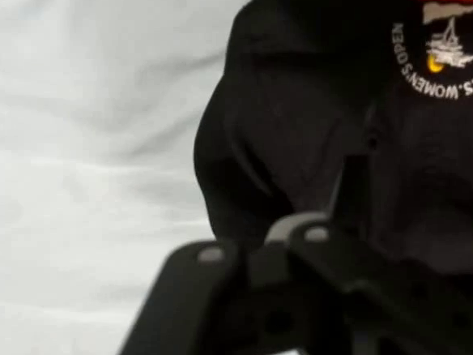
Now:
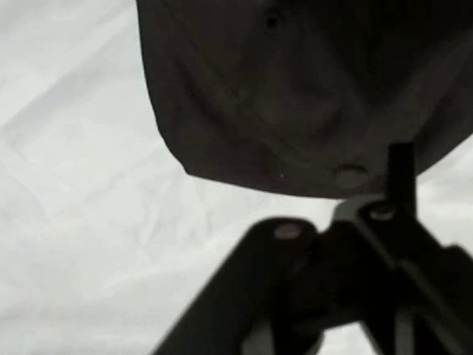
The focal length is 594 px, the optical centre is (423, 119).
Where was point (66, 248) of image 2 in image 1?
out of view
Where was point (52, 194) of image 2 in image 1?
out of view
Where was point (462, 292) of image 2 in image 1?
on the gripper
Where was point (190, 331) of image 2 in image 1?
on the gripper
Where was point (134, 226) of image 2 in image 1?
out of view
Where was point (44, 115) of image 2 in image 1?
out of view
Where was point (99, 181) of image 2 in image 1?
out of view
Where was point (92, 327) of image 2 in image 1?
out of view
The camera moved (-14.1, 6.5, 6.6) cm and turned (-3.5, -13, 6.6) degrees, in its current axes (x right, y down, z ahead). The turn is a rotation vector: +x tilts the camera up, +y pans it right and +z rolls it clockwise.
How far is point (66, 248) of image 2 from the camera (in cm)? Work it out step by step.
Match in image 1: out of view, so can't triangulate
Estimated depth ≈ 42.1 cm
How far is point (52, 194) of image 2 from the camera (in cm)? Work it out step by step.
Match in image 1: out of view, so can't triangulate
Estimated depth ≈ 39.4 cm
